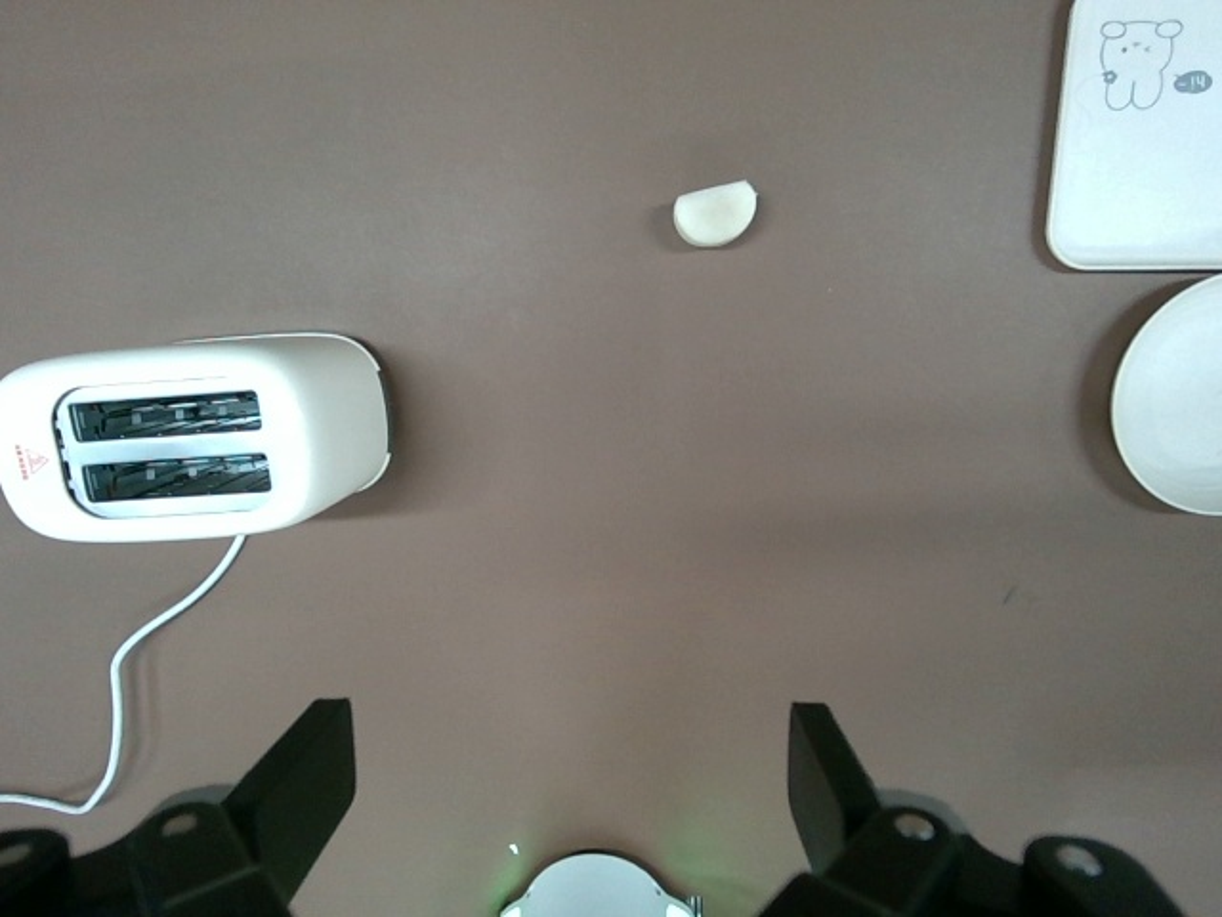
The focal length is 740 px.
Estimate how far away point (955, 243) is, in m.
0.595
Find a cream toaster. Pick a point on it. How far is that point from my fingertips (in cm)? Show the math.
Where the fingertips would meet: pixel (570, 746), depth: about 16.4 cm
Cream toaster: pixel (193, 434), depth: about 49.3 cm
Ahead = object depth - fingertip depth = 49.3 - 16.4 = 32.9 cm
Right of the fingertips: about -27.3 cm
Down from the fingertips: about -8.4 cm
Distance = sqrt(ahead^2 + right^2 + down^2) = sqrt(32.9^2 + (-27.3)^2 + (-8.4)^2) = 43.6 cm
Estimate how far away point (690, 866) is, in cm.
71.1
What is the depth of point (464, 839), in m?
0.711
